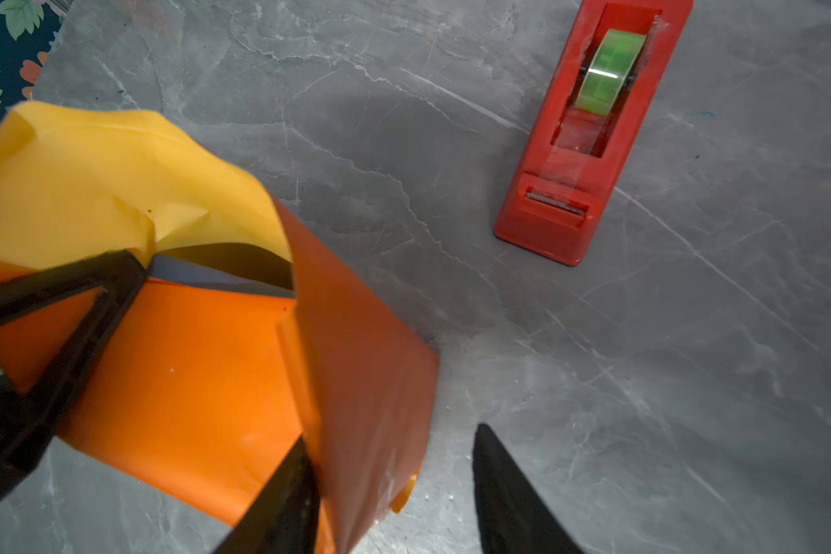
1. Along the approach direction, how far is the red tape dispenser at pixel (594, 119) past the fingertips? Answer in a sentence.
The forward distance from the fingertips along the gripper's pointing direction to the red tape dispenser at pixel (594, 119) is 14.6 cm.
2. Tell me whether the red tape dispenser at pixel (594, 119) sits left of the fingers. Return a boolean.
false
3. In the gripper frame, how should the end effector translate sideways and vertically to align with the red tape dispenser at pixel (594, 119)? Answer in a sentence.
The in-plane displacement from the gripper axis to the red tape dispenser at pixel (594, 119) amounts to 12.2 cm to the right and 7.2 cm up.
